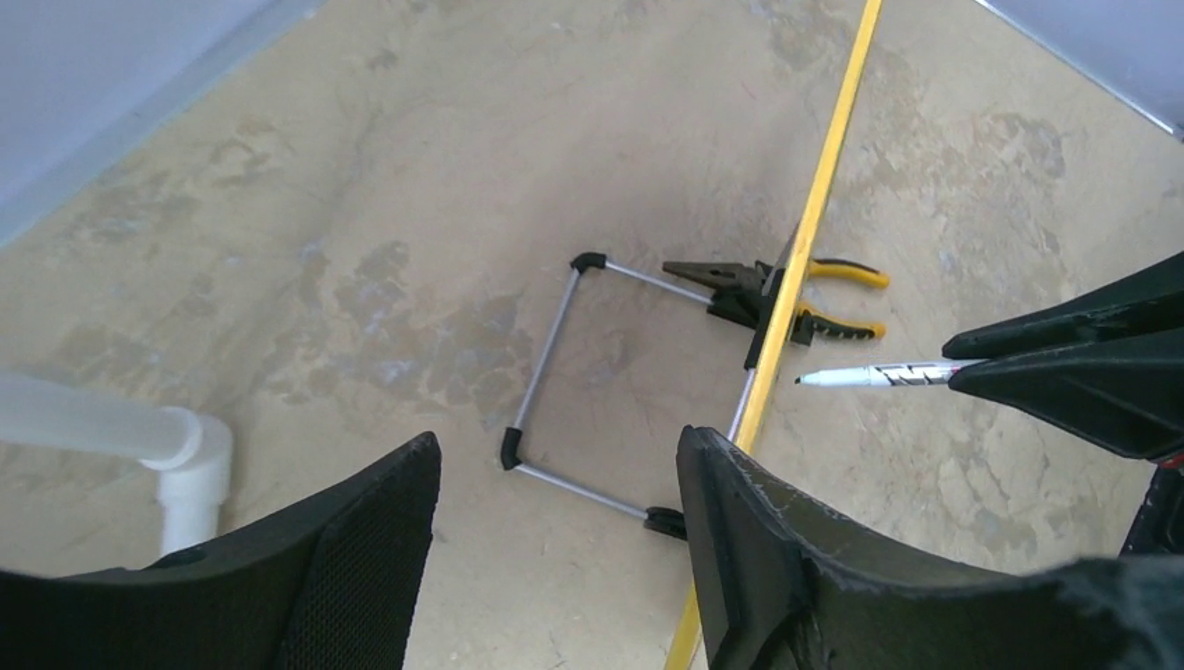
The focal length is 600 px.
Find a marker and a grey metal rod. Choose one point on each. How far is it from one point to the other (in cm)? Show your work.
Marker: at (926, 373), depth ≈ 25.7 cm
Grey metal rod: at (524, 468), depth ≈ 36.7 cm
Difference across the image ≈ 19.8 cm
Depth difference = 36.7 - 25.7 = 11.0 cm
Total distance = √(difference across the image² + depth difference²) = √(19.8² + 11.0²) = 22.7 cm
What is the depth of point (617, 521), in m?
0.374
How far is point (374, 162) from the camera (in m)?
0.422
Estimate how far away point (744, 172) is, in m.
0.455
